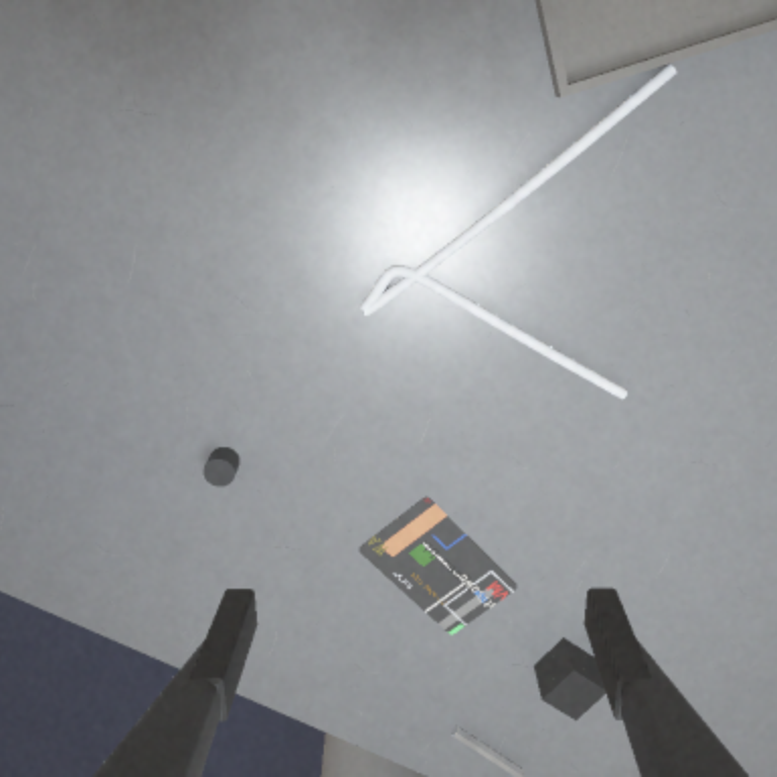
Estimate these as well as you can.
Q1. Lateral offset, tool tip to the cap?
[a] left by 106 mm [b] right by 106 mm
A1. [a] left by 106 mm

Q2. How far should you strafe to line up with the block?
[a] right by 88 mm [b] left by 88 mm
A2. [a] right by 88 mm

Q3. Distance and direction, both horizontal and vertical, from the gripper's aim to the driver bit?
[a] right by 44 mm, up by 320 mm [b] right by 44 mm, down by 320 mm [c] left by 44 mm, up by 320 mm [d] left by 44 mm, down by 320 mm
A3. [b] right by 44 mm, down by 320 mm

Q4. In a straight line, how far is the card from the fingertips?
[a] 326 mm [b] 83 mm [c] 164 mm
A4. [a] 326 mm

